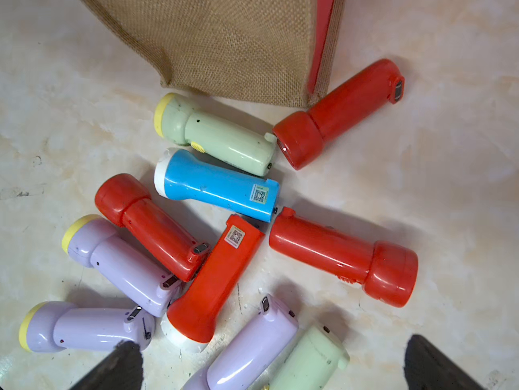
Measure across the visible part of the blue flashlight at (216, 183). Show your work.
Real size ≈ 11.5 cm
Edge pixels: (155, 169), (276, 198)
Apparent size = sqrt((276 - 155)^2 + (198 - 169)^2) = 124 px
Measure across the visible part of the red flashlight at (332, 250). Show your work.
Real size ≈ 12.0 cm
Edge pixels: (272, 226), (414, 283)
Apparent size = sqrt((414 - 272)^2 + (283 - 226)^2) = 153 px
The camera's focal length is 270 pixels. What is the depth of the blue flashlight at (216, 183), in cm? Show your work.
Depth = focal length * real size / apparent size = 270 * 11.5 / 124 = 25.0 cm
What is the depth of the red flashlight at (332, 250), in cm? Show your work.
Depth = focal length * real size / apparent size = 270 * 12.0 / 153 = 21.2 cm
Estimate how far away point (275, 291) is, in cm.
26.7
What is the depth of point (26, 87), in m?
0.352
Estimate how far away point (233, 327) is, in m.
0.270
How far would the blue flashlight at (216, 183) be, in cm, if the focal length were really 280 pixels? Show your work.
Depth = focal length * real size / apparent size = 280 * 11.5 / 124 = 26.0 cm
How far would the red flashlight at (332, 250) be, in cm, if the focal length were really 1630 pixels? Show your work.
Depth = focal length * real size / apparent size = 1630 * 12.0 / 153 = 127.8 cm
